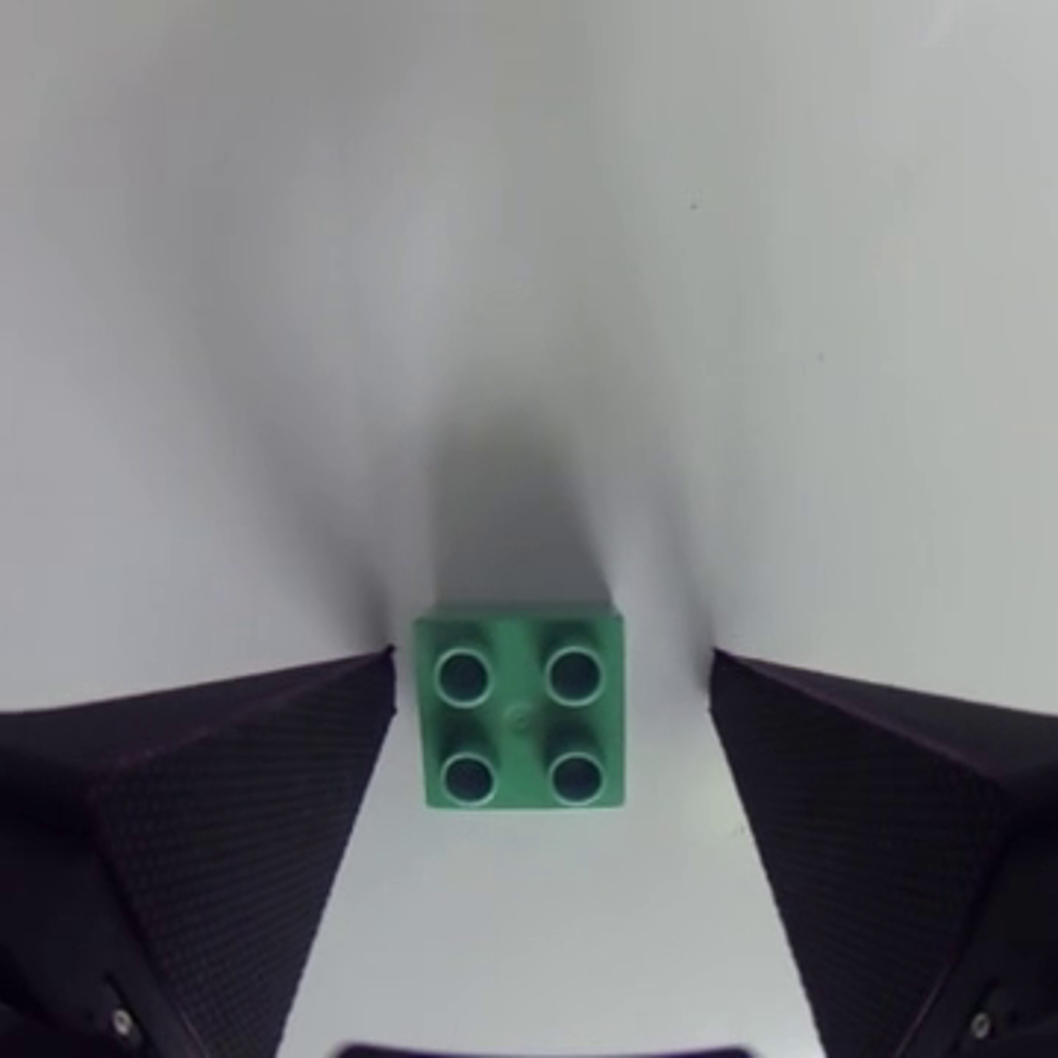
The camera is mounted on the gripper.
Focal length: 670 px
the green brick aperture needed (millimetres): 32
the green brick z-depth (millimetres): 99
